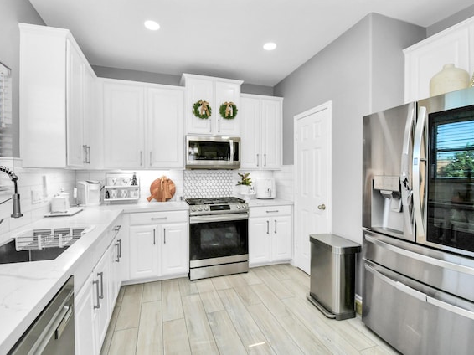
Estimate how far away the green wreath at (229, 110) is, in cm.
342.2
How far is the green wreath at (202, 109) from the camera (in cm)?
331.6
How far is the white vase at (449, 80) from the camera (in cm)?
176.5
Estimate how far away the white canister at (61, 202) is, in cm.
231.6
